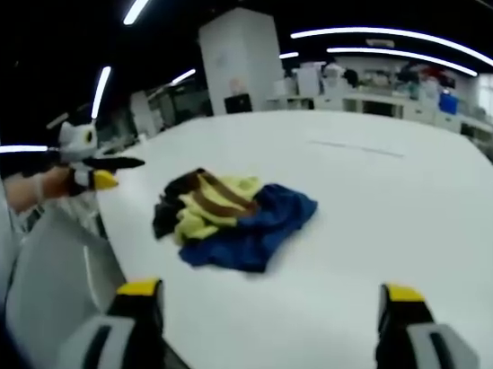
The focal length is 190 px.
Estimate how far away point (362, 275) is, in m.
0.18
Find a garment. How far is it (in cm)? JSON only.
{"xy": [244, 246], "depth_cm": 22.9}
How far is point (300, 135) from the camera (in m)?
0.65
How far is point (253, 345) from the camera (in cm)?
13.5
